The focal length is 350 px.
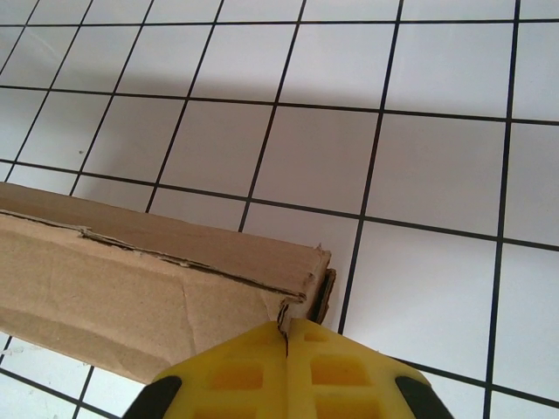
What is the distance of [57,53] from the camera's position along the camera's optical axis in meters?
0.442

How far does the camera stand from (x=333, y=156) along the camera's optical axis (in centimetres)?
30.2

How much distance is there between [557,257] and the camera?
0.777 feet

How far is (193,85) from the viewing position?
1.206 feet

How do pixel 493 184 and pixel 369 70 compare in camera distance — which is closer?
pixel 493 184

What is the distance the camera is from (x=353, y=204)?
0.284 meters

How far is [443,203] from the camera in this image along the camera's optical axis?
267 millimetres

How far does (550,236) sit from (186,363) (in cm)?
27.3

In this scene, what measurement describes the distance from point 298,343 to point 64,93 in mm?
464

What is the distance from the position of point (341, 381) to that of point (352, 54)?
326mm

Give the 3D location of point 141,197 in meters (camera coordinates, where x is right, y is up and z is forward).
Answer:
(-0.136, 0.015, 0.339)

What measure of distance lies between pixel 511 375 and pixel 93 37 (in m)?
0.550

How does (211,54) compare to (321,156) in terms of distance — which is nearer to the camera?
(321,156)

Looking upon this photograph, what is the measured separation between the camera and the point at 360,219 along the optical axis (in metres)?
0.279

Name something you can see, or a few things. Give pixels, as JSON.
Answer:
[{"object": "box", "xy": [131, 289]}]

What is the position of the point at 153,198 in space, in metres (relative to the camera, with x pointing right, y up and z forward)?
(-0.123, 0.014, 0.335)

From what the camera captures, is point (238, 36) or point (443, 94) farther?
point (238, 36)

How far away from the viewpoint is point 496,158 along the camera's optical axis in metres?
0.268
